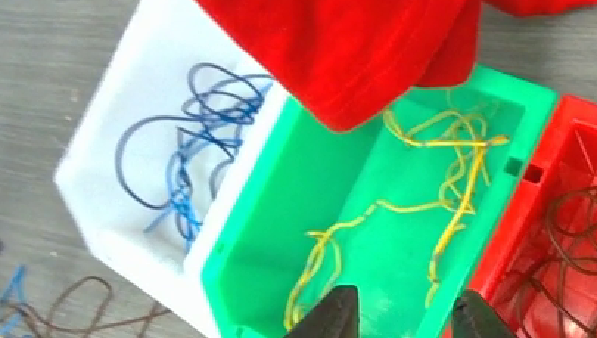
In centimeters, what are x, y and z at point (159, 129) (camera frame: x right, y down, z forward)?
(-8.1, -2.3, 41.1)

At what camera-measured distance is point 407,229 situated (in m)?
0.34

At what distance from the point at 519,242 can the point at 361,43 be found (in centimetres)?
10.5

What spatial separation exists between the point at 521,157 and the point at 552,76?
10.2 centimetres

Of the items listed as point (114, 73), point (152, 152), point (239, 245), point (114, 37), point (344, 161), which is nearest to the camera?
point (239, 245)

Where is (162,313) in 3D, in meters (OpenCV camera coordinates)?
(-0.085, 0.093, 0.422)

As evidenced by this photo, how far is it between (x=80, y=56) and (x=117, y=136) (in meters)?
0.16

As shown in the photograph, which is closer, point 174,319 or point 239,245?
point 239,245

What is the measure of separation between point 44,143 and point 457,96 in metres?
0.35

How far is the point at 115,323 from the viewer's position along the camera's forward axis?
1.438 feet

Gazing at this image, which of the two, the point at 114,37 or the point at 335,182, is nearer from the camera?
the point at 335,182

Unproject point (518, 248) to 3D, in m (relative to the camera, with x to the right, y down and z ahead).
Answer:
(0.089, 0.032, 0.246)

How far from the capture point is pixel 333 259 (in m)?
0.36

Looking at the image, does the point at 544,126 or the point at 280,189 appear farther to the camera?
the point at 280,189

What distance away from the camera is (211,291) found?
31.6 centimetres

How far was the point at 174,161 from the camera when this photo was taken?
0.43m

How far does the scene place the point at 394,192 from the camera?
352mm

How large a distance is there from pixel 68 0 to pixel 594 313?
0.46m

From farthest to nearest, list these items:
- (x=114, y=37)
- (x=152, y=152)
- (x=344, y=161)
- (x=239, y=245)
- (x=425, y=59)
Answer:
(x=114, y=37)
(x=152, y=152)
(x=344, y=161)
(x=239, y=245)
(x=425, y=59)

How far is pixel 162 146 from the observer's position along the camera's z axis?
1.368 feet

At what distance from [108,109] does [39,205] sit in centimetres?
16.3

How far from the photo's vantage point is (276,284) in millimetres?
343

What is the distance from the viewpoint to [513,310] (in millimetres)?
289
